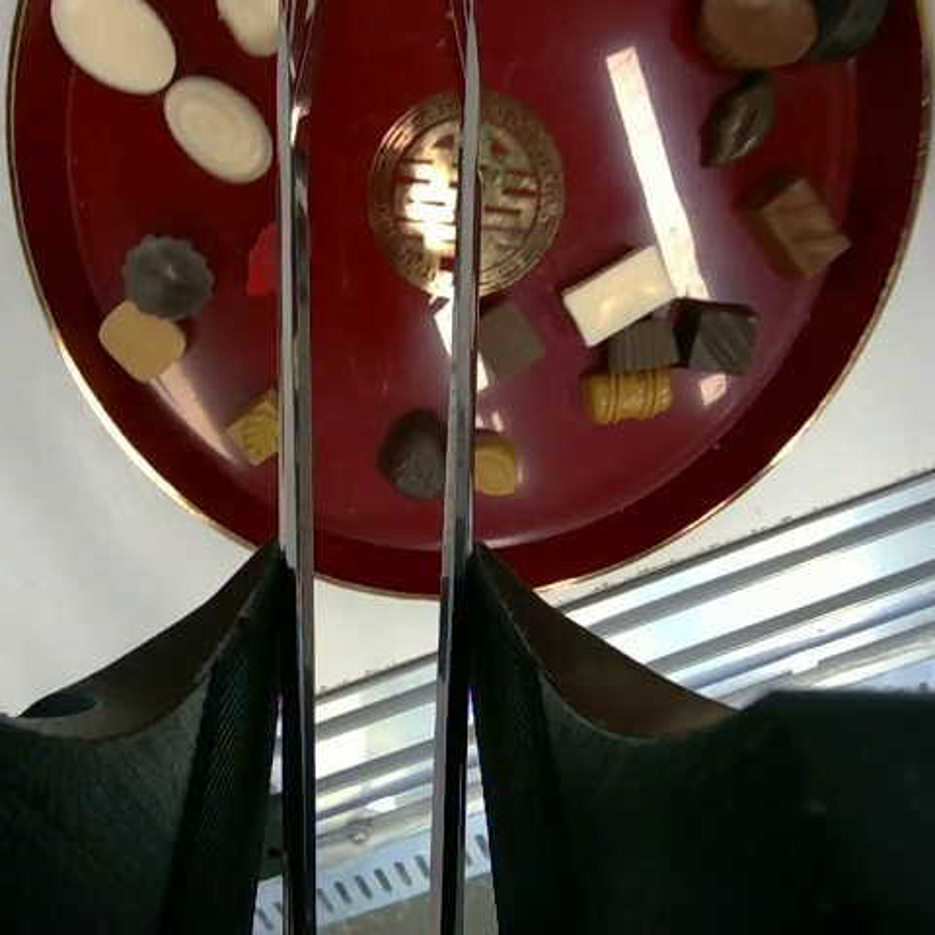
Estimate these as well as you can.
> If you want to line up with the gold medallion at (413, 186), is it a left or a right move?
right
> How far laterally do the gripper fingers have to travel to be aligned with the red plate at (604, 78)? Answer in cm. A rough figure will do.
8 cm to the right
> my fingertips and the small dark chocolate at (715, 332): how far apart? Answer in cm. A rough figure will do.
around 19 cm
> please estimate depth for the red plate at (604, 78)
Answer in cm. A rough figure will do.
around 26 cm
